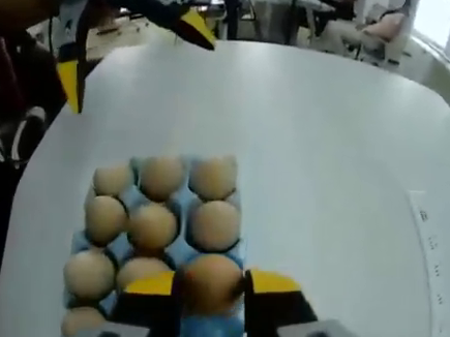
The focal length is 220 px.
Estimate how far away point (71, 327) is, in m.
0.097
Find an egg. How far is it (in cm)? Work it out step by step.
Pixel: (215, 219)
Edge pixels: (190, 226), (239, 226)
Apparent size = 239 - 190 = 49 px
Physical size ≈ 3.7 cm
Distance from the camera = focal length * physical size / apparent size = 220 * 3.7 / 49 = 16.6 cm
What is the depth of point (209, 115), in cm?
29.9
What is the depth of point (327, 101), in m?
0.329
